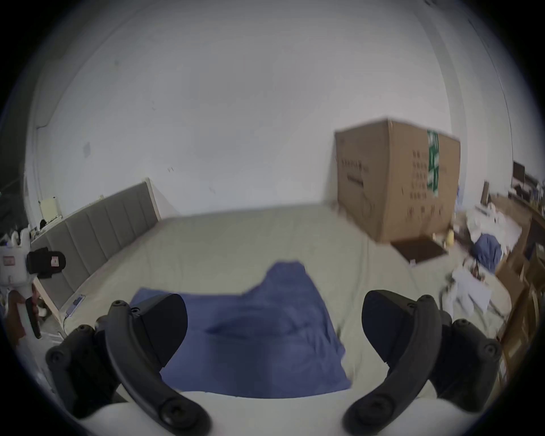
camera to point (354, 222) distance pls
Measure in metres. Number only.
0.79
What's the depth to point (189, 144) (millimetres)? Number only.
1016
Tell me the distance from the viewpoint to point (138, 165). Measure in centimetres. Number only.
107
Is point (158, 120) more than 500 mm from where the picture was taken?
Yes.
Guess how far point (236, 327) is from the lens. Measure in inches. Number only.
13
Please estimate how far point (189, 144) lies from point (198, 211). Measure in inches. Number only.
21
